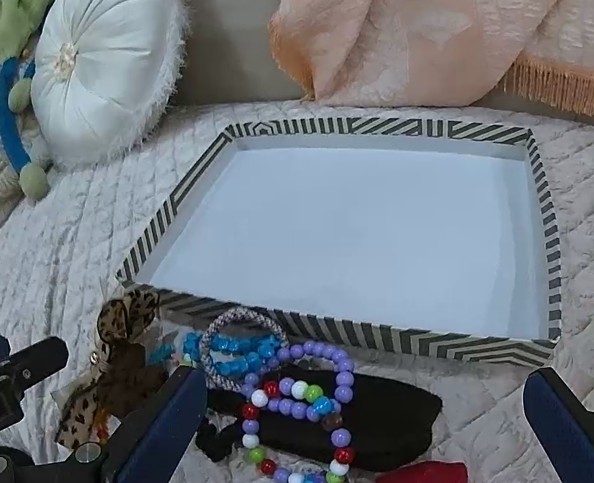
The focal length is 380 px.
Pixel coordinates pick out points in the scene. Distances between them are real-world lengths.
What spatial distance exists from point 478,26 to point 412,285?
0.961 feet

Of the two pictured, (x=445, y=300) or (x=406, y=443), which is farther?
(x=445, y=300)

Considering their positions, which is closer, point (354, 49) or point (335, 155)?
point (335, 155)

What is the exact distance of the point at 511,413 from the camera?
6.96 inches

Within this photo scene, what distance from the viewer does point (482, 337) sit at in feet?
0.60

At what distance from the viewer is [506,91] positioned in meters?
0.37

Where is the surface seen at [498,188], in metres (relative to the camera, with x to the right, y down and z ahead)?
(0.176, -0.049, 0.301)

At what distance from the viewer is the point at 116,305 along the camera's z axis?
232 millimetres

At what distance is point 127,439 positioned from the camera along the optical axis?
74mm

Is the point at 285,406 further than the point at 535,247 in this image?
No

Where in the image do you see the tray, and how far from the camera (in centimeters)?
(540, 220), 24.8 centimeters

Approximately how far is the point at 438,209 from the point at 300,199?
12.5 centimetres

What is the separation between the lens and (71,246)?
0.42 m

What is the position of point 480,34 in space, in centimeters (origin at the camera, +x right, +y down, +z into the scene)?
(18.5, -22.7, 33.0)

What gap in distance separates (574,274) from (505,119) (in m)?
0.23

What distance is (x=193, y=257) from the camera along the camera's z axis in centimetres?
33.6

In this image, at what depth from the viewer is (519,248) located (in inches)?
9.93

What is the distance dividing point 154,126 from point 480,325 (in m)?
0.52
